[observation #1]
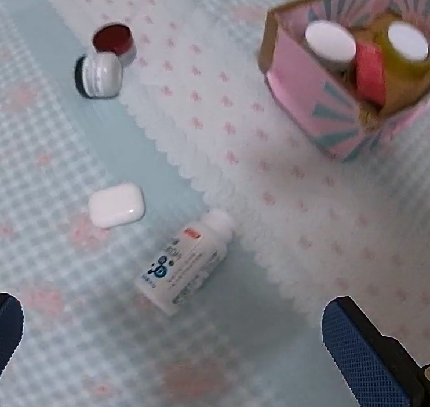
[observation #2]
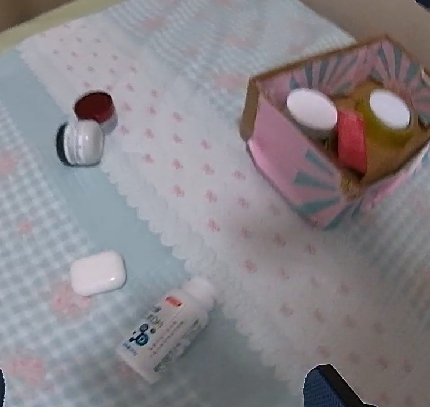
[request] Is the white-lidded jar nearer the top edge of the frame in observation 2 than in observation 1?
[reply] no
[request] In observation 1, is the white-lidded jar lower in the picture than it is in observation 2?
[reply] no
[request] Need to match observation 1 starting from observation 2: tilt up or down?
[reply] down
